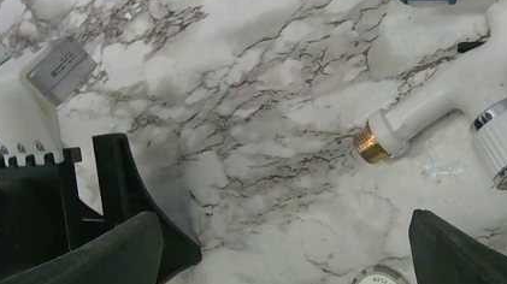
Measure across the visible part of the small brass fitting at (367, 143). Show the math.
True span ≈ 1.8 cm
Opposite edges: (359, 132), (378, 160)
Span in the image = √((378 - 359)² + (160 - 132)²) = 34 px
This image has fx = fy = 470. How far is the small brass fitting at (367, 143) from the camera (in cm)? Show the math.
Depth = focal length × true span / span in the image = 470 × 1.8 / 34 = 24.9 cm
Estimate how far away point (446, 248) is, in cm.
11.3
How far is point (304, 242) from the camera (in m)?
0.30
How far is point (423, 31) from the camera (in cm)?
26.4
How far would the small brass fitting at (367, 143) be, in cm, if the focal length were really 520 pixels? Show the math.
Depth = focal length × true span / span in the image = 520 × 1.8 / 34 = 27.5 cm
